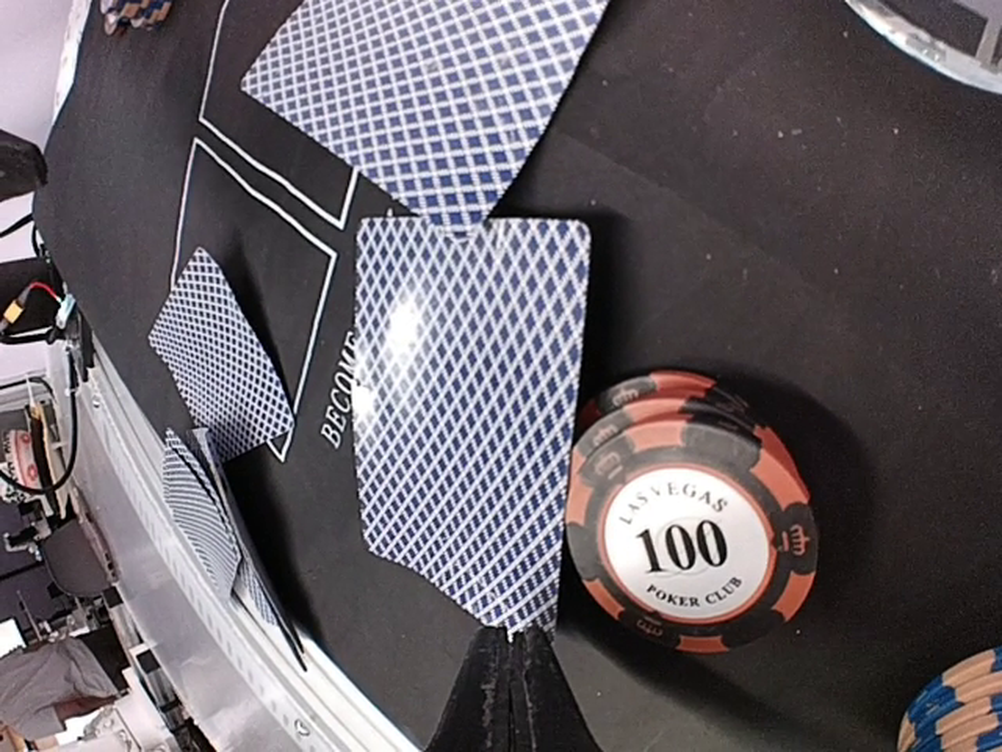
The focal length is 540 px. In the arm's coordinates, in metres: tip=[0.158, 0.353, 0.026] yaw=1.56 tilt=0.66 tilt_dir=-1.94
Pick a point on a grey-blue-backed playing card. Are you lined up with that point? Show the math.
Grey-blue-backed playing card: pixel (472, 321)
Where the gripper would land if it went straight down: (538, 620)
Gap right in the image ≈ -0.013 m
Gap up in the image ≈ 0.060 m
Image right, in the arm's axes = (cos(yaw), sin(yaw)) = (cos(1.56), sin(1.56)) = (0.011, 1.000)
Image up, in the arm's axes = (-sin(yaw), cos(yaw)) = (-1.000, 0.011)
Move = gap right × image right + gap up × image up = -0.013 × (0.011, 1.000) + 0.060 × (-1.000, 0.011) = (-0.060, -0.012) m
Target = tip + move = (0.158, 0.353) + (-0.060, -0.012) = (0.098, 0.341) m
Distance to move = √((-0.060)² + (-0.012)²) = 0.061 m
Lined up (within 0.02 m)? 0.061 ≥ 0.02, so no
